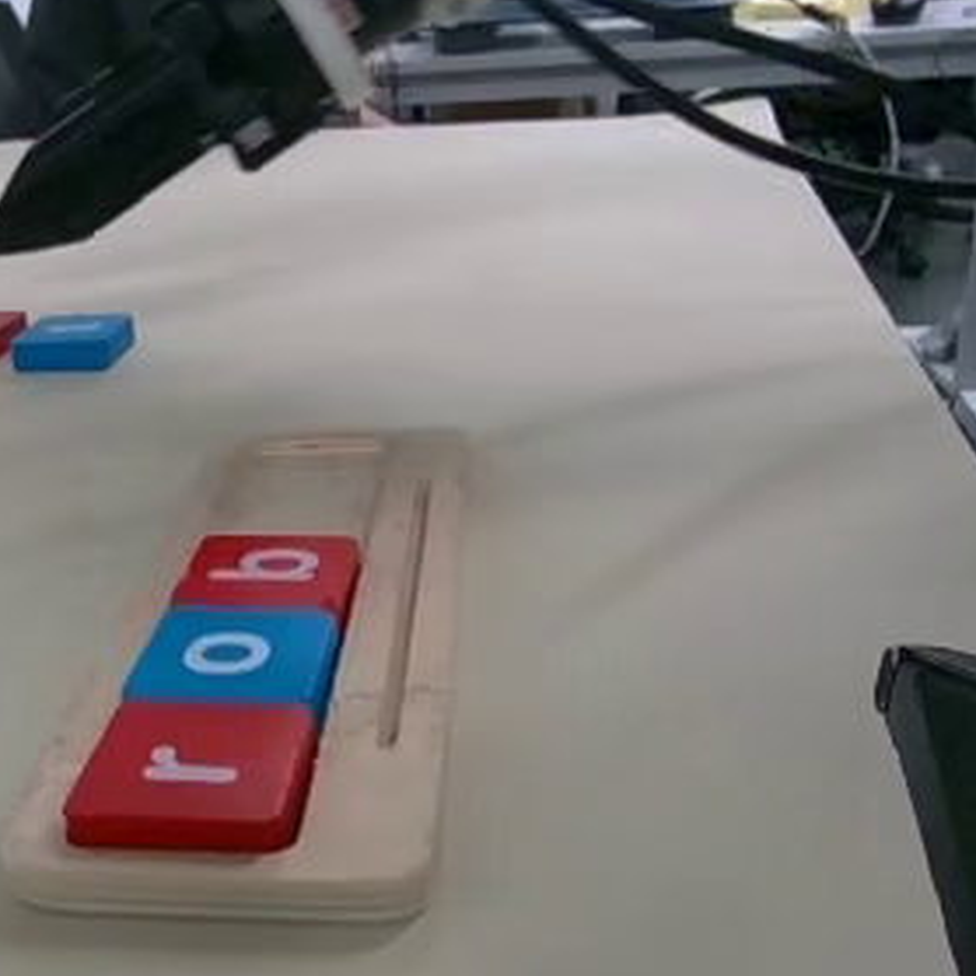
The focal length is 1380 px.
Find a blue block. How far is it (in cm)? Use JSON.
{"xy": [267, 659], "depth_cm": 21.5}
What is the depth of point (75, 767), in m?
0.200
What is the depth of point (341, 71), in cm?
33.1
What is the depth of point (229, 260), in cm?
49.0
